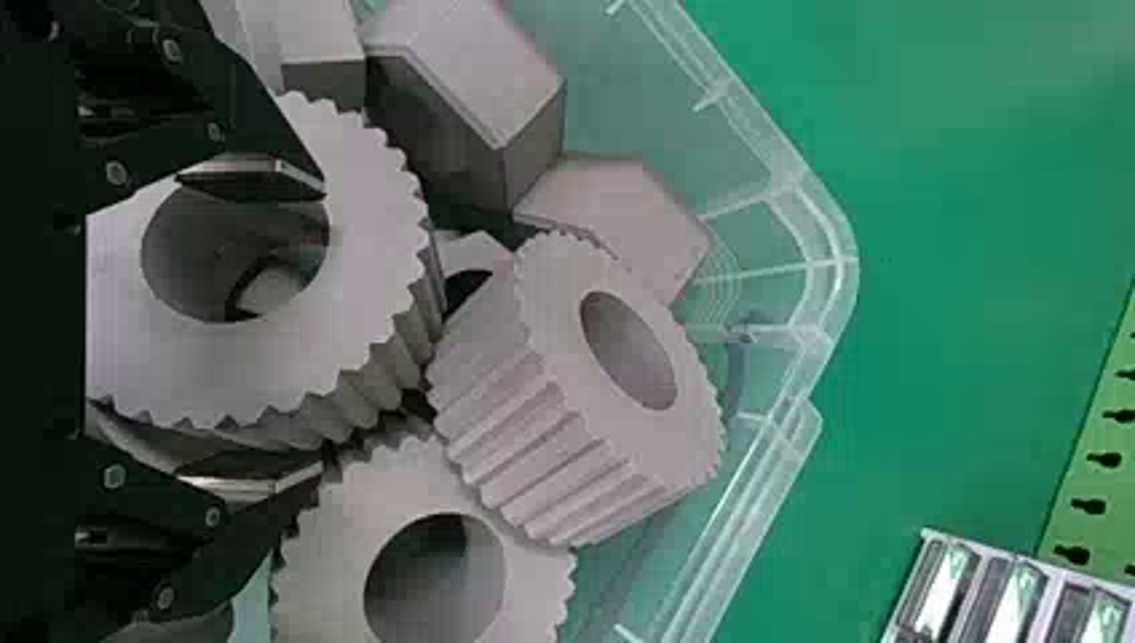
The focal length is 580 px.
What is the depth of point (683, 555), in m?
0.20
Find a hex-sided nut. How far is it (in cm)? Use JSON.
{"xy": [600, 196], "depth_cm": 26.0}
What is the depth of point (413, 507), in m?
0.19
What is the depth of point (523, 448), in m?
0.18
